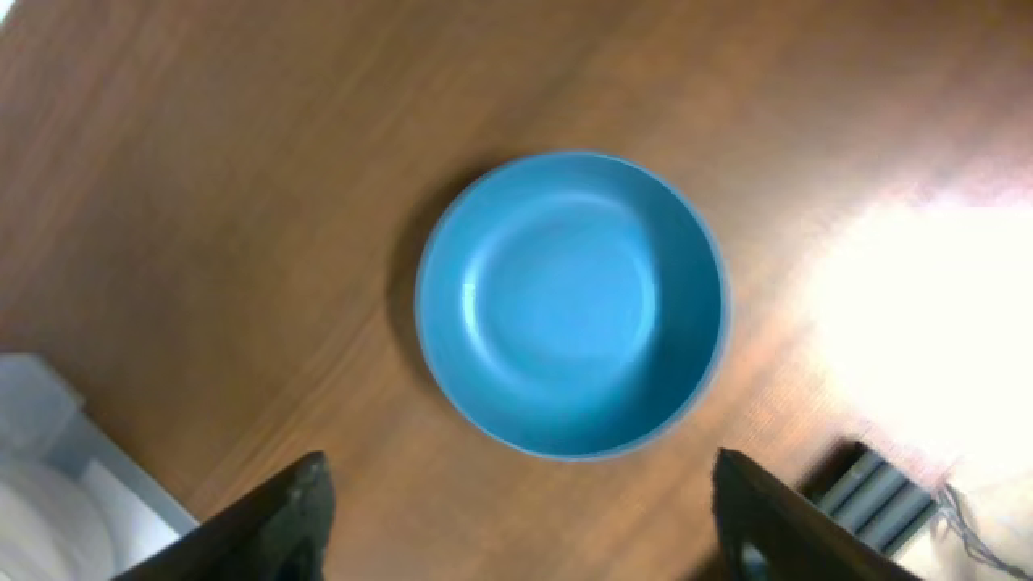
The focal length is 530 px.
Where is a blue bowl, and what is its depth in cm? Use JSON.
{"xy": [572, 292], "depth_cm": 38.9}
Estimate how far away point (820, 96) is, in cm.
36.2
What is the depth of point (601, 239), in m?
0.384
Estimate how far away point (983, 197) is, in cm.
35.0
